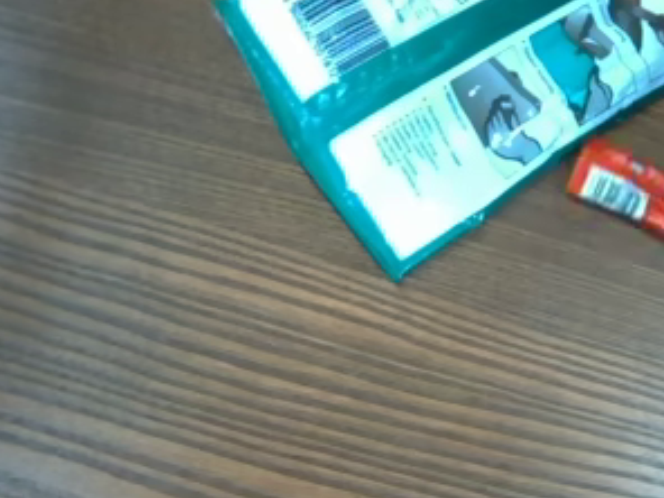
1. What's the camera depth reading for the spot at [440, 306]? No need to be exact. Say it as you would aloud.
Thirty-three centimetres.
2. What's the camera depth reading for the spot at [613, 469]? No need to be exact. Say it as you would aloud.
Thirty-three centimetres.
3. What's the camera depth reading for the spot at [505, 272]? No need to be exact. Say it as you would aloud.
Thirty-four centimetres.
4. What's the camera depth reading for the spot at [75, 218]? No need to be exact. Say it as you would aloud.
Thirty-one centimetres.
